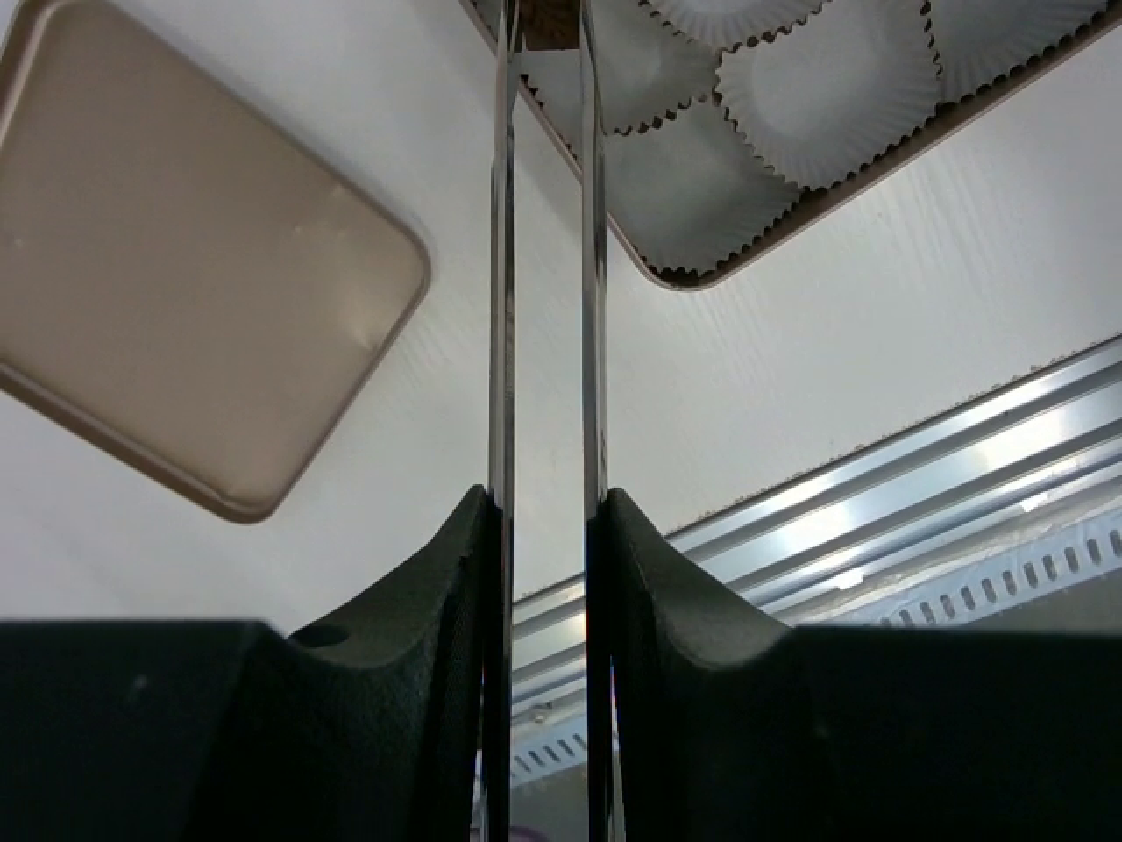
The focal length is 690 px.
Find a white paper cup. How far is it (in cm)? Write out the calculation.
Position in the image: (691, 193)
Opposite edges: (636, 132), (743, 248)
Size in the image = √((743 − 636)² + (248 − 132)²) = 158 px
True size ≈ 6.0 cm
Distance from the camera = focal length × true size ÷ size in the image = 690 × 6.0 ÷ 158 = 26.2 cm
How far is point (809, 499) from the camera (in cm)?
35.2
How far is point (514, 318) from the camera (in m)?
0.317
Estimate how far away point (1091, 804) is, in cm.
3.0
